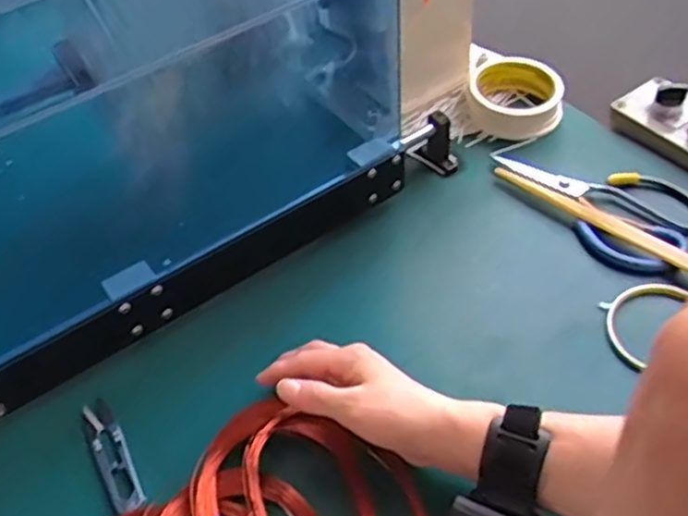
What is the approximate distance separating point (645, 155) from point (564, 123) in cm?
9.0

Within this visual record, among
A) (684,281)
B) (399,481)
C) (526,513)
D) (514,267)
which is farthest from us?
(514,267)

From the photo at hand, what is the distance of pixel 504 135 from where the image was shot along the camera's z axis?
729 millimetres

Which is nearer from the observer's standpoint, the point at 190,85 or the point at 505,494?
the point at 505,494

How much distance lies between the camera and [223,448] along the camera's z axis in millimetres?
481

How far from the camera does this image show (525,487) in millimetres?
417

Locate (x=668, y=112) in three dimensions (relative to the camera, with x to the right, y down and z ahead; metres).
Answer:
(0.334, -0.150, 0.715)

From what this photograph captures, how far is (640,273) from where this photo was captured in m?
0.587

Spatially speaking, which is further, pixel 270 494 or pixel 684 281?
pixel 684 281

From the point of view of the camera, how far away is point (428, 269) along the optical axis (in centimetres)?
65.7

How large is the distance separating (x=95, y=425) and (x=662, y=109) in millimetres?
617

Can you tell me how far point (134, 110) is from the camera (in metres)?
0.622

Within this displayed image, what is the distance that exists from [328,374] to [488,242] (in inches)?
10.10

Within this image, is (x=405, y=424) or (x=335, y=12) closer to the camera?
(x=405, y=424)

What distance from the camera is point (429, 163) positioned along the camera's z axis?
0.705 m

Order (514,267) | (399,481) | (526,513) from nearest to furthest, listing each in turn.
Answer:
(526,513) < (399,481) < (514,267)

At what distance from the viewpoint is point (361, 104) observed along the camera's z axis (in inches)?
29.72

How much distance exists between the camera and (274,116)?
0.683 metres

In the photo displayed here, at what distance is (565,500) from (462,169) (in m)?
0.366

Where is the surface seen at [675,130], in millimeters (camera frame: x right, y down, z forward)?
(337, -129, 705)

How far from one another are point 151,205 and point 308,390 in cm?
30.0

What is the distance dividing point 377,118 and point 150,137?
0.229 meters

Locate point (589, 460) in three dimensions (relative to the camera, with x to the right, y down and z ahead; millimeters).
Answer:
(142, 116, 398)
